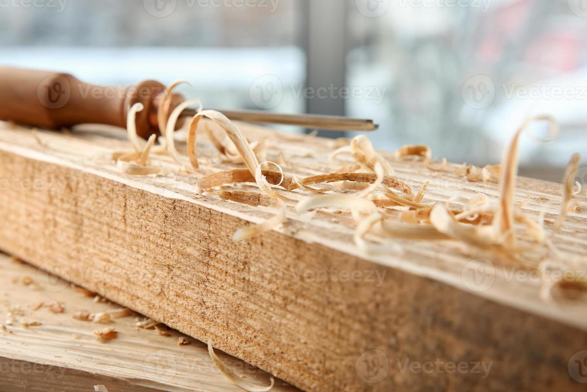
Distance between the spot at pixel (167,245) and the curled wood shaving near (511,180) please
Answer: 13.7 centimetres
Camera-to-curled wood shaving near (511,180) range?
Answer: 25.6 centimetres
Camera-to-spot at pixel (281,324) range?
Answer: 27.9 centimetres
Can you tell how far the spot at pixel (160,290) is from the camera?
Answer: 32.4 centimetres
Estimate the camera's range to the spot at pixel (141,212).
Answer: 32.1 centimetres
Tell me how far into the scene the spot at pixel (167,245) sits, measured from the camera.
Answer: 31.3 centimetres
